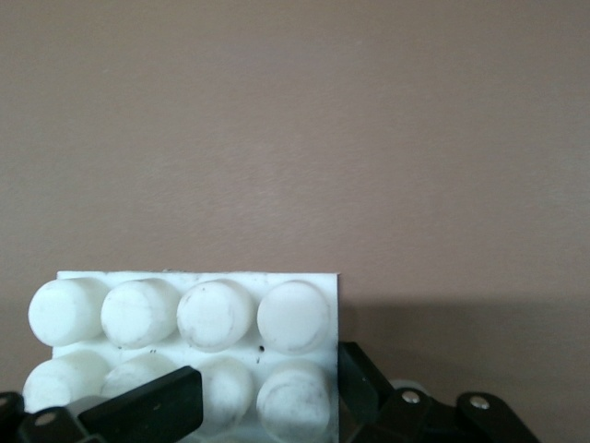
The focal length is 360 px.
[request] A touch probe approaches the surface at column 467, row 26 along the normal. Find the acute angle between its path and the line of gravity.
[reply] Around 0°
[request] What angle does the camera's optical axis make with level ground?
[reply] Around 79°
